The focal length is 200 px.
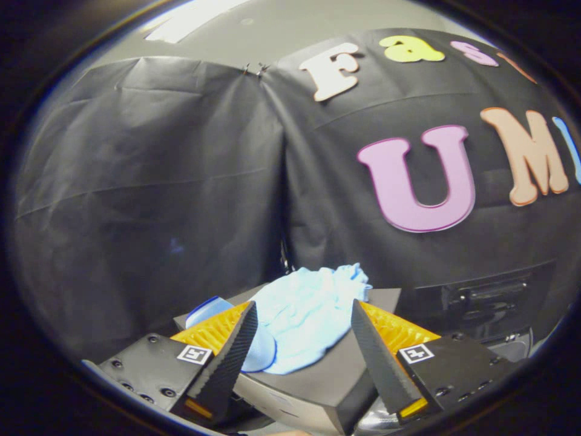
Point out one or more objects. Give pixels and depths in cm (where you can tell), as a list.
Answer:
- pale ceiling (281, 23)
- black cloth wall (160, 181): 38.3 cm
- crumpled light-blue garment (302, 318)

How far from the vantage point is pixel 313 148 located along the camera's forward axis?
23.93 inches

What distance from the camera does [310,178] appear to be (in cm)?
62.4

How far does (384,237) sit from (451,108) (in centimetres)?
47.1

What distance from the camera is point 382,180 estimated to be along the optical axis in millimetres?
484

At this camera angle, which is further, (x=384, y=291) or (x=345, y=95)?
(x=345, y=95)

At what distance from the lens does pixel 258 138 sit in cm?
59.1

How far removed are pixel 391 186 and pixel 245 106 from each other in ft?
1.87

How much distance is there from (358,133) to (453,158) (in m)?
0.28

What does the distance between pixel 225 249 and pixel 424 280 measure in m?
0.55

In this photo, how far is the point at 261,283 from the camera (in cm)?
54.5

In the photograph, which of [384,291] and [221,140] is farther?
[221,140]

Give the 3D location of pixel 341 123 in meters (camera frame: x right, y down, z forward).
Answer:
(0.148, -0.335, 0.528)

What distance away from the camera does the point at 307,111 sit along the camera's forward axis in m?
0.60

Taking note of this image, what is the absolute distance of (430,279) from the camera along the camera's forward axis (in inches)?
16.62

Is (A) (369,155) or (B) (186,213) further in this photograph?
(A) (369,155)

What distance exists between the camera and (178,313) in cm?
36.4

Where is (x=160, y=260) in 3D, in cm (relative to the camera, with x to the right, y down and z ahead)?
(-29.5, 10.4, 36.7)
